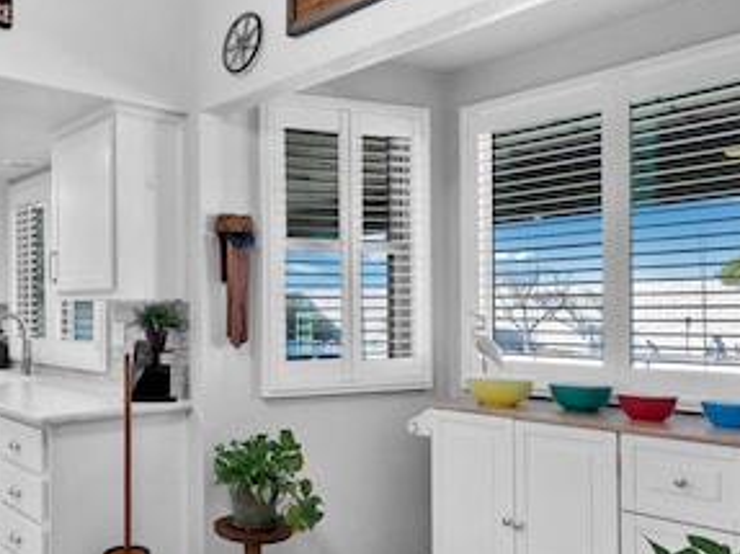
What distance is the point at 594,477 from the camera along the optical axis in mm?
2683

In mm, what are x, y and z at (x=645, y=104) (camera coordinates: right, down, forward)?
(1044, -671, 3177)

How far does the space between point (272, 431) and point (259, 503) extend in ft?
1.53

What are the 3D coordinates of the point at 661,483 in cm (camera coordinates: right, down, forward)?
(91, 68, 254)

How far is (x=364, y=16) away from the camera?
2.34 meters

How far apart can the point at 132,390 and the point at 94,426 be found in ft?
0.91

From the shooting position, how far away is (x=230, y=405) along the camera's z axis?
2985 millimetres

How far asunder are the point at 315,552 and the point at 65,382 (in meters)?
1.65

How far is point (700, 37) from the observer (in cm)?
305

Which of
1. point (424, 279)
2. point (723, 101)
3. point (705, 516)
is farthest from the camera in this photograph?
point (424, 279)

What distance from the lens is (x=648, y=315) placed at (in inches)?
124

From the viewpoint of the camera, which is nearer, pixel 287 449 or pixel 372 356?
pixel 287 449

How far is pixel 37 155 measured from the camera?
3.67 meters

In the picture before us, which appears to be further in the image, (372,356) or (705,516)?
(372,356)

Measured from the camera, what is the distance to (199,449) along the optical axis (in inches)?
114

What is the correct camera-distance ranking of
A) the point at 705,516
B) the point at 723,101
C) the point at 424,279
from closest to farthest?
the point at 705,516, the point at 723,101, the point at 424,279

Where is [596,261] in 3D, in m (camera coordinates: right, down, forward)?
(0.91, -0.05, 3.30)

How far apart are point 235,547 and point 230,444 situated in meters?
0.45

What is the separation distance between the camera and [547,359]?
339 cm

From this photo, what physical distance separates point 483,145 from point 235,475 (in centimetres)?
197

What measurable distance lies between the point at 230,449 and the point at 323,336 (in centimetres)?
69

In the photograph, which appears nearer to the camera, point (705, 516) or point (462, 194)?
point (705, 516)

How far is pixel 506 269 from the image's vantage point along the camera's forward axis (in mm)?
3566
